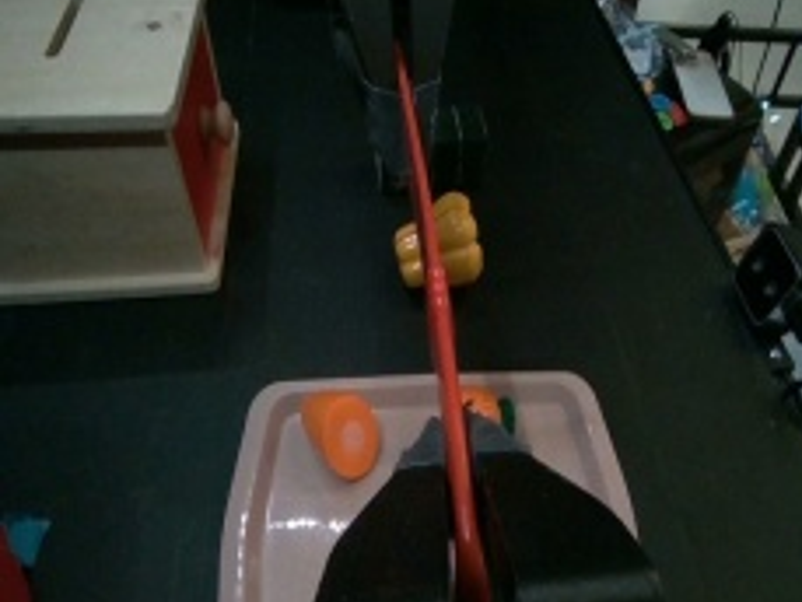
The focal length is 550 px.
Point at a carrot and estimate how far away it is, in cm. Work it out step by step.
Position in the image: (344, 428)
Endpoints: (315, 446), (374, 416)
Apparent size = √((374 - 315)² + (446 - 416)²) = 66 px
Actual size ≈ 3.8 cm
Depth = focal length · actual size / apparent size = 550 · 3.8 / 66 = 31.7 cm
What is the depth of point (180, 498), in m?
0.316
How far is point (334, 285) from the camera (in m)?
0.410
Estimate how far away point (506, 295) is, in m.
0.418
